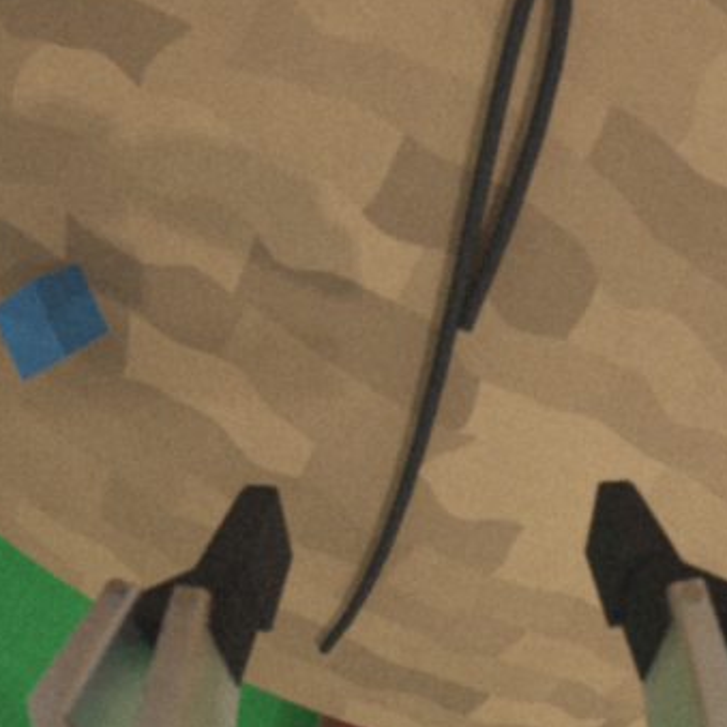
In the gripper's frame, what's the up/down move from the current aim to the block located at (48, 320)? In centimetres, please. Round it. up: 3 cm
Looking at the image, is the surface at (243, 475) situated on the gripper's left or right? left
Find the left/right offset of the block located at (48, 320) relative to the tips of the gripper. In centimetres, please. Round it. left: 14 cm
